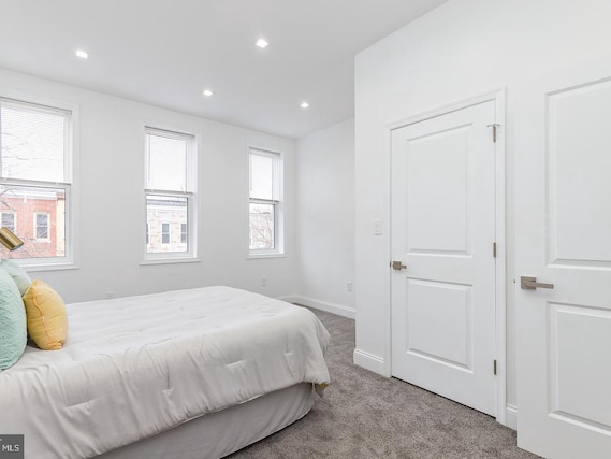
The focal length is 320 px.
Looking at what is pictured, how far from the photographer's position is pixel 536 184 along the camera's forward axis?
1.81 meters

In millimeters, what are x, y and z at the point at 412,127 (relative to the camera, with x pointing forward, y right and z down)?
(2552, 828, -792)

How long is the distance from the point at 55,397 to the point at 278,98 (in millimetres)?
3520

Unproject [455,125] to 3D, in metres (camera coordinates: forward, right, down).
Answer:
(2.30, 1.04, -0.73)

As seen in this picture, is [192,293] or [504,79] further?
[192,293]

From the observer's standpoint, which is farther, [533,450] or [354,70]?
[354,70]

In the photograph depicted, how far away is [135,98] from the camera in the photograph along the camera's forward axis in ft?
12.4

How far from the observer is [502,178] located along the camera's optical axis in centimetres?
207

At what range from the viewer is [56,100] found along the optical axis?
11.0ft

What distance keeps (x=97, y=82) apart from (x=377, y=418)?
13.3ft

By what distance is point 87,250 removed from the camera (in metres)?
3.53

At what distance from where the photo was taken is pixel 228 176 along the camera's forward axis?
4.71 meters

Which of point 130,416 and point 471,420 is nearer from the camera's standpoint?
point 130,416

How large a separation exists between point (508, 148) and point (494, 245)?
61 centimetres

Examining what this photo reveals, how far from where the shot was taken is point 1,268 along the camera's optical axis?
1631 mm

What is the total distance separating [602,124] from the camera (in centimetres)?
164

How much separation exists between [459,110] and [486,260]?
104cm

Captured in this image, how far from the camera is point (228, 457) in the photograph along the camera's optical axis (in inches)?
66.4

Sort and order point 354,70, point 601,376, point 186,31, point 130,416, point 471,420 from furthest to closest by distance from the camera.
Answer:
point 354,70, point 186,31, point 471,420, point 601,376, point 130,416

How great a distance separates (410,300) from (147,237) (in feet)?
10.7

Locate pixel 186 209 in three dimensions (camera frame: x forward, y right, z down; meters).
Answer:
(4.43, -1.66, -0.28)

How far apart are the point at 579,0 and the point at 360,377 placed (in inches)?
110

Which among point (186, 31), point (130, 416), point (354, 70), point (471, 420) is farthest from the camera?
point (354, 70)
